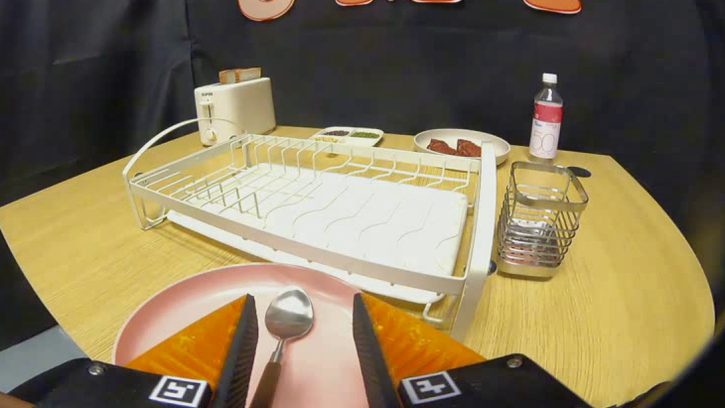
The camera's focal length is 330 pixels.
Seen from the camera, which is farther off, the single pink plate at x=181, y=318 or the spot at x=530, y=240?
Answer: spot at x=530, y=240
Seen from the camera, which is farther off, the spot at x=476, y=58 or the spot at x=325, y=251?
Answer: spot at x=476, y=58
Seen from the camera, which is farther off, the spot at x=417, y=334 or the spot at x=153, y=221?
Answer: spot at x=153, y=221
